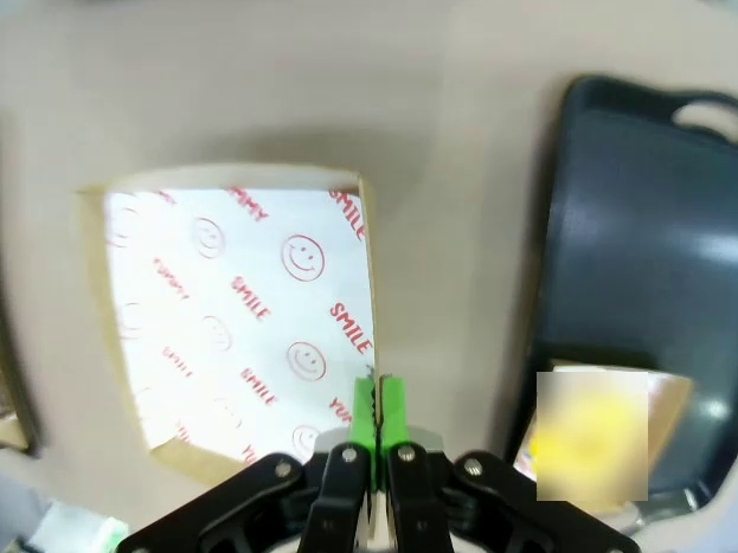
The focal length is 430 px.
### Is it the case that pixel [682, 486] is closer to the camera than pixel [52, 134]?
no

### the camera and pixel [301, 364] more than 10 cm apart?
yes

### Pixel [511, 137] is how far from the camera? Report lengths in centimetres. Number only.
26.6

